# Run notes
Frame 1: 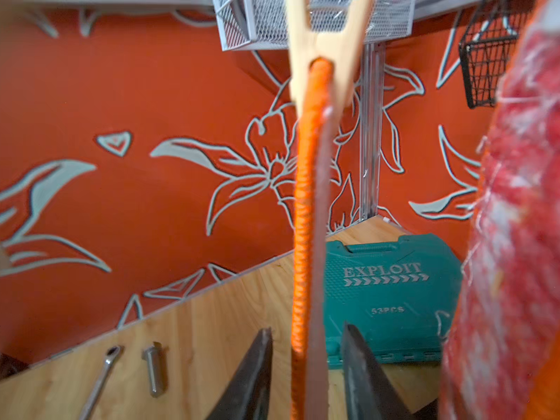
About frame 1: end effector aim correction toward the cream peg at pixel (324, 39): 0.4 centimetres to the right and 9.7 centimetres up
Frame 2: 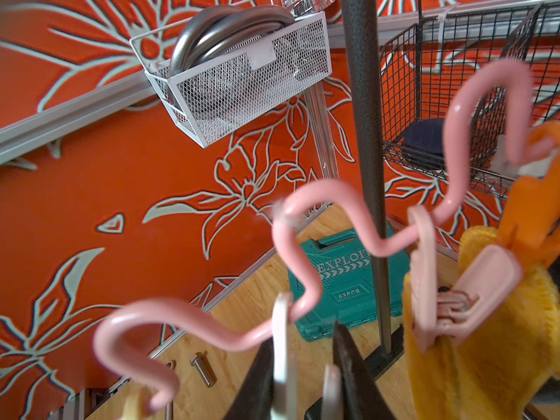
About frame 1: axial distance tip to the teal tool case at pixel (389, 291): 17.4 centimetres
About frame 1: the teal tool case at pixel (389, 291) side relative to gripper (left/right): right
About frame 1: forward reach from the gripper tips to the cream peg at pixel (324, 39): 1.6 centimetres
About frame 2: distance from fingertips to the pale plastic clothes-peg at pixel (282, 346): 2.1 centimetres
